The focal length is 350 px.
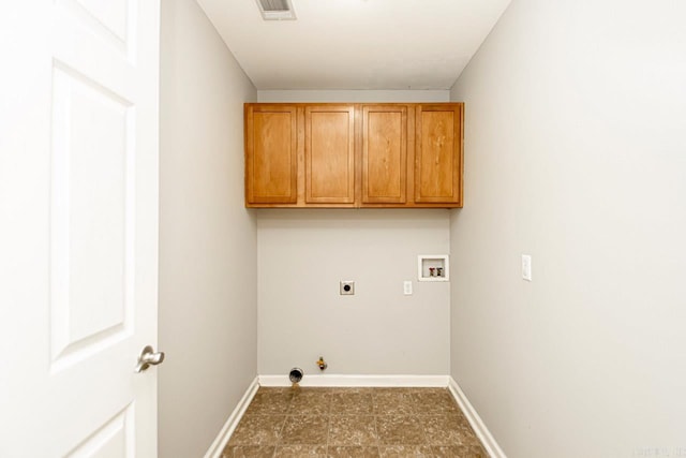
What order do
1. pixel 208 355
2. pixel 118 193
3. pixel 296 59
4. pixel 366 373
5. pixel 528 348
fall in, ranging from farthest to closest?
pixel 366 373 > pixel 296 59 > pixel 208 355 > pixel 528 348 > pixel 118 193

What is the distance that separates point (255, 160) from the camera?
276 centimetres

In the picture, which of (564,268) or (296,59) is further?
(296,59)

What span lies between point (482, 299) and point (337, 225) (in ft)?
4.40

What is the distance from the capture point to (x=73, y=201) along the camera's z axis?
78cm

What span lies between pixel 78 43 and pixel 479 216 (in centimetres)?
222

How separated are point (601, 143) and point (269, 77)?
2.37m

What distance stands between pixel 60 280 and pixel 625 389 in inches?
61.3

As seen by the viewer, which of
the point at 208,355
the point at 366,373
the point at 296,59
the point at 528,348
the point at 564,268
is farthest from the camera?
the point at 366,373

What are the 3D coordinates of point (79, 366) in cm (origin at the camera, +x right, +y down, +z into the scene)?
(-59, 31, 79)

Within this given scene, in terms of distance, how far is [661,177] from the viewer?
0.95 metres

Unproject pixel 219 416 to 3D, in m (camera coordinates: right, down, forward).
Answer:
(-0.77, 1.16, 2.18)

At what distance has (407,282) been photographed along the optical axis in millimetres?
3084

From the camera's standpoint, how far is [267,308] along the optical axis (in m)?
3.10

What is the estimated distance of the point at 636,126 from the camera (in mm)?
1036

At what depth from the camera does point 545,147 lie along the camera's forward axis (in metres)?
1.53

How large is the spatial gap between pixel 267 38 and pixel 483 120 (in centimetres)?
148

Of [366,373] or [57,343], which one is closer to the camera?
[57,343]

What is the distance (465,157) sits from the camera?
2676mm

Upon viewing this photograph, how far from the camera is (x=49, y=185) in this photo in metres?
0.72

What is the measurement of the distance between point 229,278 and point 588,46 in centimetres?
223

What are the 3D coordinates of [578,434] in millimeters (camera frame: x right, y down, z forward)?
(873, 763, 1307)

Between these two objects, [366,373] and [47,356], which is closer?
[47,356]
